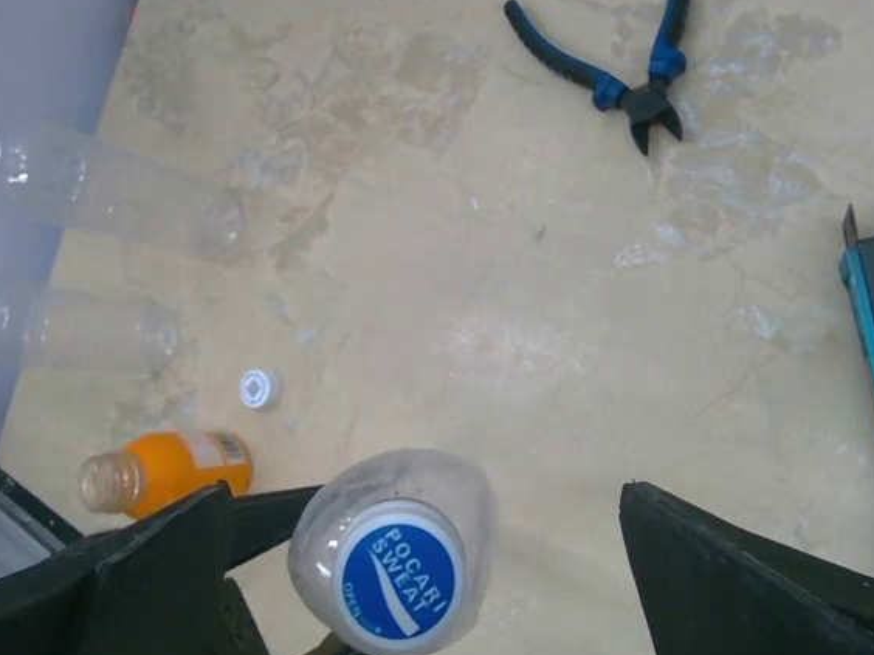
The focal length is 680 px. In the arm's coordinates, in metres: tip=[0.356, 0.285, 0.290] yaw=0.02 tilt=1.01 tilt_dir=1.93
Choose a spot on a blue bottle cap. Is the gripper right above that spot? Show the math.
Blue bottle cap: pixel (399, 573)
Going straight down, the gripper lands at: (427, 503)
Error right in the image ~ -0.005 m
Error up in the image ~ -0.015 m
Image right, in the arm's axes = (cos(yaw), sin(yaw)) = (cos(0.02), sin(0.02)) = (1.000, 0.020)
Image up, in the arm's axes = (-sin(yaw), cos(yaw)) = (-0.020, 1.000)
Move = error right * image right + error up * image up = -0.005 * (1.000, 0.020) + (-0.015) * (-0.020, 1.000) = (-0.005, -0.015) m
New position = tip + move = (0.356, 0.285) + (-0.005, -0.015) = (0.351, 0.270) m
Length of the move = sqrt((-0.005)**2 + (-0.015)**2) = 0.016 m
Lined up (within 0.02 m)? 0.016 < 0.02, so yes
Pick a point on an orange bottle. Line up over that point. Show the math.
Orange bottle: pixel (138, 477)
Going straight down, the gripper lands at: (427, 503)
Error right in the image ~ -0.312 m
Error up in the image ~ 0.001 m
Image right, in the arm's axes = (cos(yaw), sin(yaw)) = (cos(0.02), sin(0.02)) = (1.000, 0.020)
Image up, in the arm's axes = (-sin(yaw), cos(yaw)) = (-0.020, 1.000)
Move = error right * image right + error up * image up = -0.312 * (1.000, 0.020) + 0.001 * (-0.020, 1.000) = (-0.312, -0.005) m
New position = tip + move = (0.356, 0.285) + (-0.312, -0.005) = (0.044, 0.280) m
Length of the move = sqrt((-0.312)**2 + (-0.005)**2) = 0.312 m
Lined up before moving (within 0.02 m)? 0.312 >= 0.02, so no
